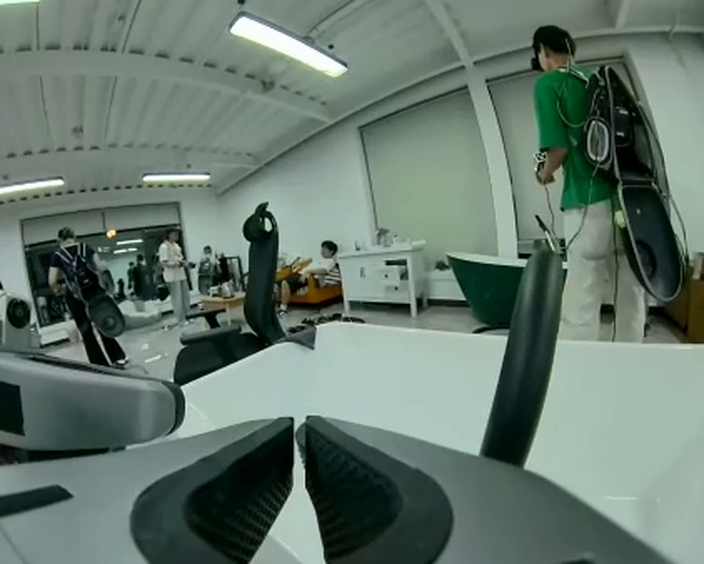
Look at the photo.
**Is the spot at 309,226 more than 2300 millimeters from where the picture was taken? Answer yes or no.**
Yes

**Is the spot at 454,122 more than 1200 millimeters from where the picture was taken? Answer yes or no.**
Yes

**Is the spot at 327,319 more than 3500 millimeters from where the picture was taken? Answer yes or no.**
No

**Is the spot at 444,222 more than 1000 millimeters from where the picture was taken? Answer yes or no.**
Yes

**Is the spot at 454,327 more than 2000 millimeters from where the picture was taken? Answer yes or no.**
Yes

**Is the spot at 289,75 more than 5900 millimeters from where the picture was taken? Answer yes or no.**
No

